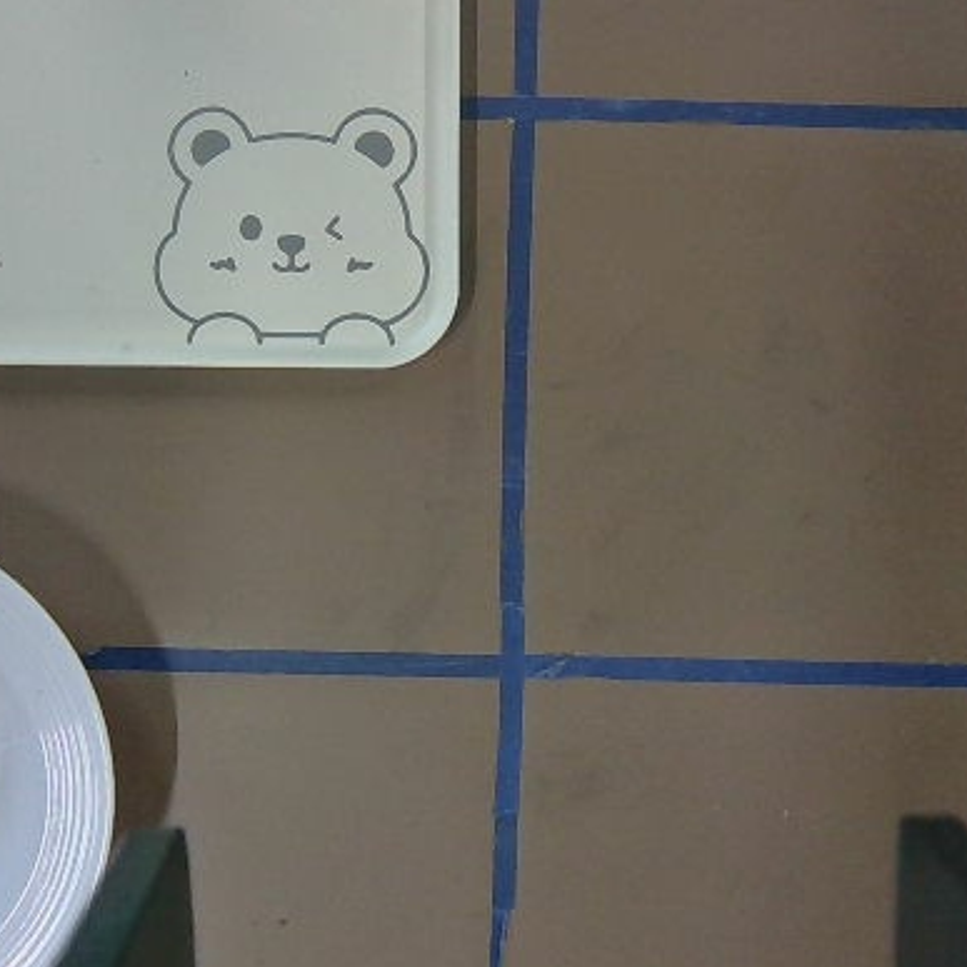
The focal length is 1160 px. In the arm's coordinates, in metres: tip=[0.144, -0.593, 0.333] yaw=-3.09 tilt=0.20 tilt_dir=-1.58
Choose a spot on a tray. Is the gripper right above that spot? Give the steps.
Tray: pixel (8, 93)
Where the gripper would land: (474, 634)
Error right in the picture ≈ -0.194 m
Error up in the picture ≈ 0.236 m
Picture right, in the arm's axes = (cos(yaw), sin(yaw)) = (cos(-3.09), sin(-3.09)) = (-0.999, -0.052)
Picture up, in the arm's axes = (-sin(yaw), cos(yaw)) = (0.052, -0.999)
Move = error right × picture right + error up × picture up = -0.194 × (-0.999, -0.052) + 0.236 × (0.052, -0.999) = (0.206, -0.226) m
Goal = tip + move = (0.144, -0.593) + (0.206, -0.226) = (0.350, -0.819) m
Length of the move = √(0.206² + (-0.226)²) = 0.306 m
Lined up (within 0.02 m)? 0.306 ≥ 0.02, so no
